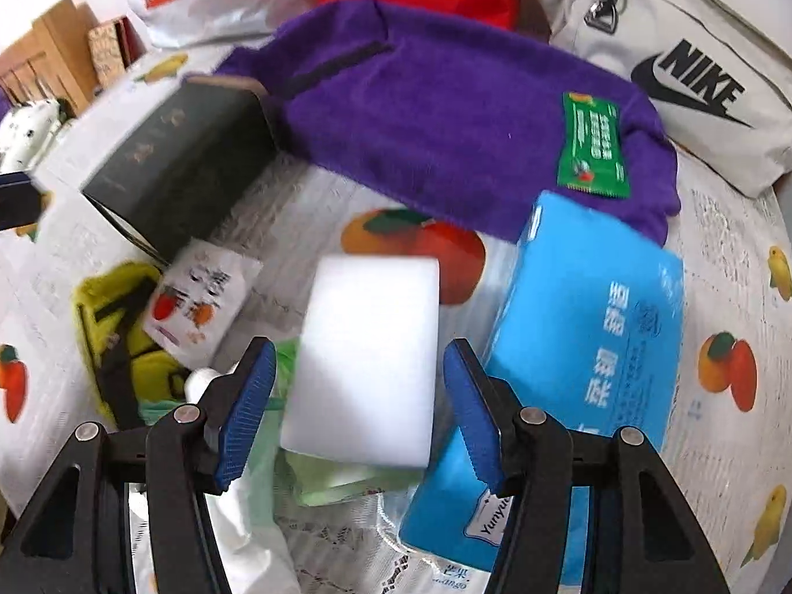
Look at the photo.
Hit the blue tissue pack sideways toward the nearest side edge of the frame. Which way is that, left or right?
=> right
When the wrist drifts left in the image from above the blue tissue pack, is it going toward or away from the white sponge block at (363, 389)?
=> toward
